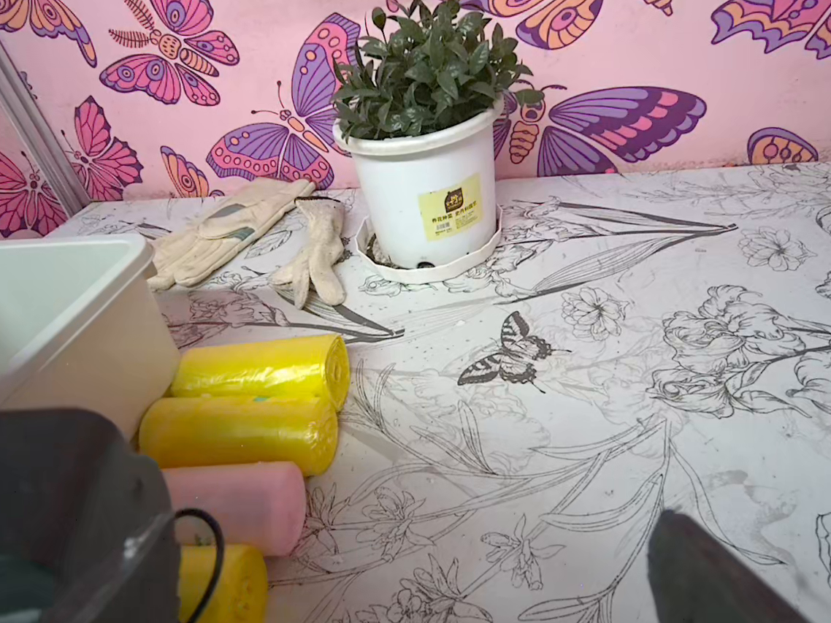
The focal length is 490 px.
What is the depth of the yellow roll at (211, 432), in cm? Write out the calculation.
Physical size ≈ 13.9 cm
Endpoints: (140, 430), (337, 438)
Apparent size = √((337 − 140)² + (438 − 430)²) = 197 px
Depth = focal length × physical size / apparent size = 490 × 13.9 / 197 = 34.6 cm
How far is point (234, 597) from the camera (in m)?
0.251
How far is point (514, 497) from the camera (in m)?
0.310
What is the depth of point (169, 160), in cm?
80.3
